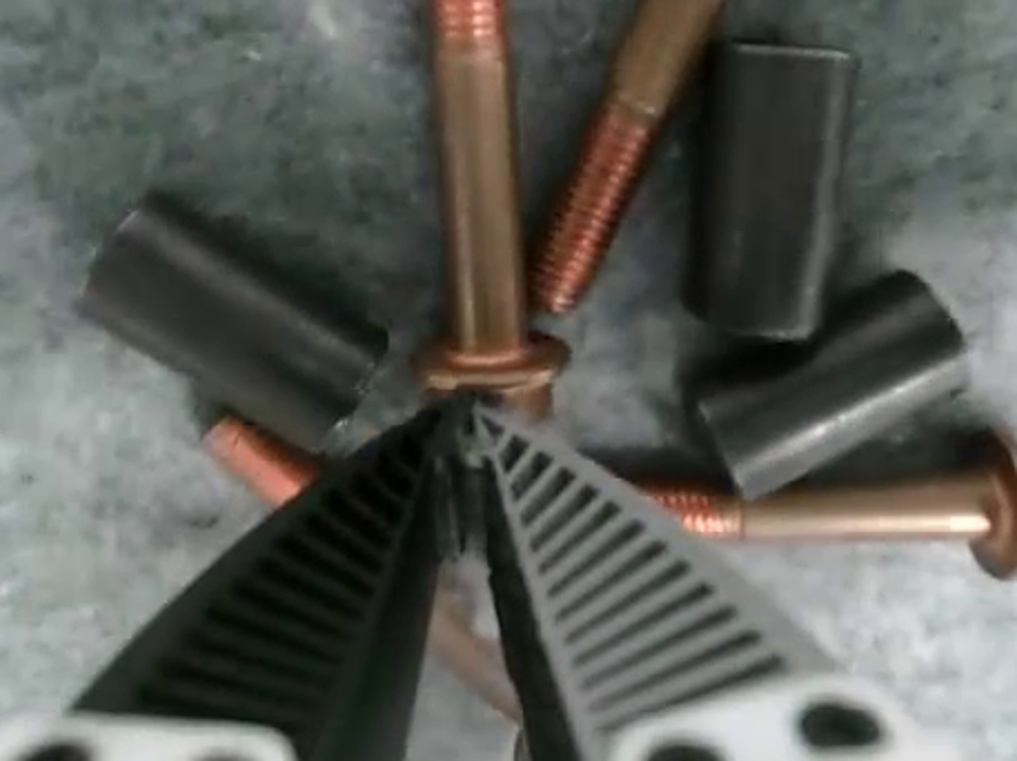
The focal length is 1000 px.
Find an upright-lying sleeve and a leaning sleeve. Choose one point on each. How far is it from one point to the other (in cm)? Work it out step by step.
Upright-lying sleeve: pixel (771, 190), depth ~ 11.9 cm
Leaning sleeve: pixel (232, 330), depth ~ 12.4 cm
Offset in the image plane ~ 6.7 cm
Depth offset = 12.4 - 11.9 = 0.5 cm
Straight-line distance = sqrt(offset in the image plane**2 + depth offset**2) = sqrt(6.7**2 + 0.5**2) = 6.7 cm
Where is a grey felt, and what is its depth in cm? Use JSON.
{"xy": [34, 18], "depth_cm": 12.2}
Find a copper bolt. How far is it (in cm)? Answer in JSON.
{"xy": [472, 125], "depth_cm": 12.0}
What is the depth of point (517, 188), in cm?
12.5
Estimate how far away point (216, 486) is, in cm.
14.2
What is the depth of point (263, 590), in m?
0.10
